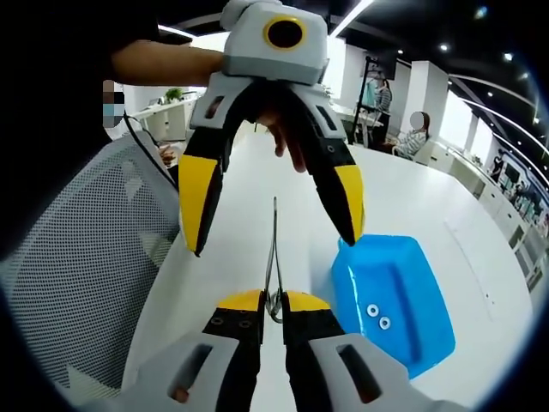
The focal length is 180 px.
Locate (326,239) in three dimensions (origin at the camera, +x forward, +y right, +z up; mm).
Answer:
(257, 74, -43)

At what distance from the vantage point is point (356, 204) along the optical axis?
0.332ft

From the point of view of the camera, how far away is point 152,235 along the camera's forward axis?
0.21 m

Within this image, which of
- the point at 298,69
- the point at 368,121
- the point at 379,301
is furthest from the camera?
the point at 368,121

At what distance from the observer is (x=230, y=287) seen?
0.609 feet

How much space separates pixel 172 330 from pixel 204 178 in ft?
0.54

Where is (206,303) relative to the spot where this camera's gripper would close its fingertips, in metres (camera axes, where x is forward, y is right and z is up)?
(0.041, -0.079, -0.039)

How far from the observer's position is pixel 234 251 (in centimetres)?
22.8

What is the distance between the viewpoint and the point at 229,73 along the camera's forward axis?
0.10 m

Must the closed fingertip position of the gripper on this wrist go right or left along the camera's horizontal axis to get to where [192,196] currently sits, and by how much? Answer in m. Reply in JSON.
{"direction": "left", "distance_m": 0.044}

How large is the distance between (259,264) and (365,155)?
57.6cm

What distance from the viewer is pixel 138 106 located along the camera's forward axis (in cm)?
279.8

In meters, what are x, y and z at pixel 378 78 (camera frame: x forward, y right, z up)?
(1.222, 1.015, 1.298)

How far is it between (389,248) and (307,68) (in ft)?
0.74

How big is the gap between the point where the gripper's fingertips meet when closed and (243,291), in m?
0.08

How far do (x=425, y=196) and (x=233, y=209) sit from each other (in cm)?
52.7

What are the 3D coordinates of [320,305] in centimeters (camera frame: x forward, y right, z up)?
(8.4, 2.3, -5.1)

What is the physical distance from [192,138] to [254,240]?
0.17 metres

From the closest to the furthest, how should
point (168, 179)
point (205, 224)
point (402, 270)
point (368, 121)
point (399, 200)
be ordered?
point (205, 224), point (402, 270), point (168, 179), point (399, 200), point (368, 121)

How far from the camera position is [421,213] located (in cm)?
33.4

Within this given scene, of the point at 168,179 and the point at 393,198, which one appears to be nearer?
the point at 168,179

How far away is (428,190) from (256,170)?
555mm

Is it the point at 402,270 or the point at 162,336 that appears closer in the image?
the point at 162,336

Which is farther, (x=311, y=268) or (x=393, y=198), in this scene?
(x=393, y=198)

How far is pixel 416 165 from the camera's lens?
24.91 inches

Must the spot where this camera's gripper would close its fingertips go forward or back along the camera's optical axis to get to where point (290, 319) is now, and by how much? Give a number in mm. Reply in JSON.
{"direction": "back", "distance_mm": 51}

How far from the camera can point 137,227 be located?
192 mm
